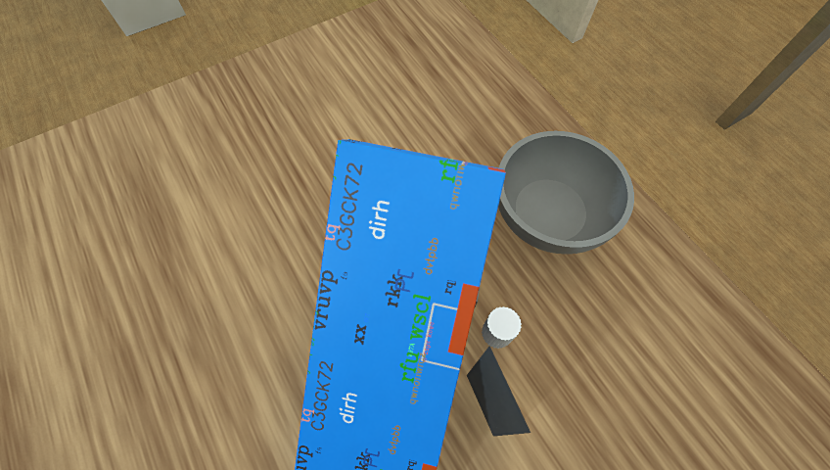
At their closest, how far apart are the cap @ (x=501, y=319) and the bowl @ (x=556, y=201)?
Approx. 5.2 centimetres.
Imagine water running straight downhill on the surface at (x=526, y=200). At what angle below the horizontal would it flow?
Approx. 0 deg.
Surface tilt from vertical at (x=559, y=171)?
Approx. 43 deg.
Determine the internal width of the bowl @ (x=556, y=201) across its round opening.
Approx. 9.1 centimetres.
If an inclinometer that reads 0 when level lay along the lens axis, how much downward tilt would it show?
Approx. 64 deg.
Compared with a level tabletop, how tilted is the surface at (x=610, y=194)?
Approx. 68 deg.
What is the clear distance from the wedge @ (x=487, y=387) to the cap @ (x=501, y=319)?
Approx. 1.2 centimetres.
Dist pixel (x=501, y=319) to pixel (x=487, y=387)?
Approx. 5.6 centimetres.
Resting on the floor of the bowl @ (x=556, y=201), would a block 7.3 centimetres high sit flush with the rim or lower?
No.
